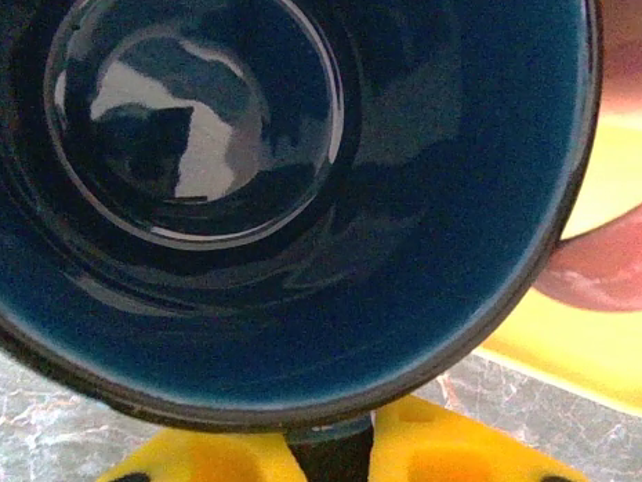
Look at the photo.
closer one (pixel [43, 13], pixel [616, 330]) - Pixel [43, 13]
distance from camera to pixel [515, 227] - 8.0 centimeters
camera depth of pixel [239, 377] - 7.0 centimeters
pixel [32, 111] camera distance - 11.3 centimeters
